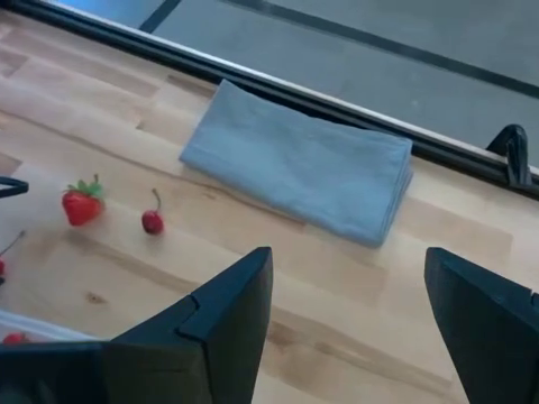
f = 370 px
> Does the distance from the fingertips to the red strawberry at (82,202), in a straight line, come to more than 150 mm? Yes or no?
yes
> To get to the red strawberry at (82,202) in this view, which way must the grey cloth at (327,172) slide, left or right?
left
